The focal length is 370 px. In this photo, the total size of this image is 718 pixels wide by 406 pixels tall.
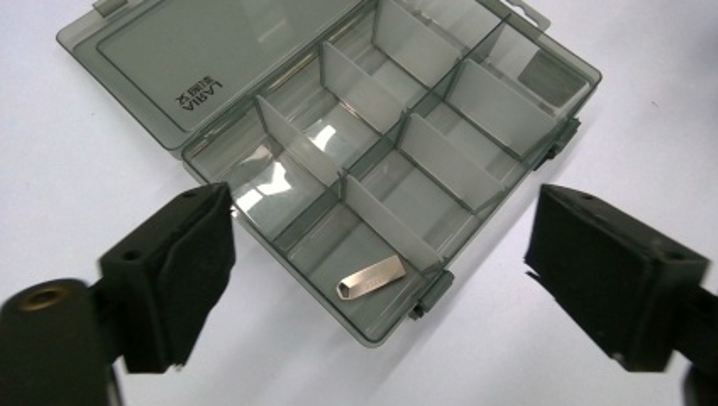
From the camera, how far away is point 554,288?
0.09m

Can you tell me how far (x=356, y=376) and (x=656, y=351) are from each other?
0.15 meters

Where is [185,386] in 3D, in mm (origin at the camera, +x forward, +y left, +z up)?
(181, 86, -91)

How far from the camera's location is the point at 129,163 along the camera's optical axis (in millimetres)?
216

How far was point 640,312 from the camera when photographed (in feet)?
0.22

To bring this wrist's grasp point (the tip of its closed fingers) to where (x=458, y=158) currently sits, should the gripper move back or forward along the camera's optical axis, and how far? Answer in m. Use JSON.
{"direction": "forward", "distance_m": 0.077}

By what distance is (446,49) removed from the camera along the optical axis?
210 millimetres

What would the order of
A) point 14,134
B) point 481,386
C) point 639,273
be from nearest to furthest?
1. point 639,273
2. point 481,386
3. point 14,134

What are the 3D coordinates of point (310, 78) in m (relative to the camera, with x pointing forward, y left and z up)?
(0.238, 0.031, 0.081)

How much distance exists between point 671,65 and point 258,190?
303mm

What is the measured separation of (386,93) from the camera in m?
0.19

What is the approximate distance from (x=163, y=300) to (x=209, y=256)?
1.8 cm

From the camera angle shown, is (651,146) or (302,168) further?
(651,146)

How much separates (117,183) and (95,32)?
103 mm

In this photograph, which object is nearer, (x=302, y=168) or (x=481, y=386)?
(x=481, y=386)

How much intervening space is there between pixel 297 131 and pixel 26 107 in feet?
0.58

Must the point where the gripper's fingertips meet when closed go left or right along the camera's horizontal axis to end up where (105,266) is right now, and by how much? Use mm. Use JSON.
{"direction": "left", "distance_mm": 54}

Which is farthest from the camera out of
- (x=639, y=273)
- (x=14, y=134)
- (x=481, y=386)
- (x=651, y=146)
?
(x=651, y=146)

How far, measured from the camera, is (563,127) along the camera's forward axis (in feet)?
0.64

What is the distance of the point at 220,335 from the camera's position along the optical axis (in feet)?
0.62

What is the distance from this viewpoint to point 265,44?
9.52 inches

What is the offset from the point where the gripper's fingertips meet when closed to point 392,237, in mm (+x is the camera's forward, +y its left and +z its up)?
(85, -8, -16)

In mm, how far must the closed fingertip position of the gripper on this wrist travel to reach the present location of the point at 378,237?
100

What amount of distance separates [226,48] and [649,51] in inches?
11.83

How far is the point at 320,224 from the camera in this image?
210 millimetres

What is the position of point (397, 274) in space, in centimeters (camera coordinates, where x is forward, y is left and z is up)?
(20.1, -2.1, -3.9)
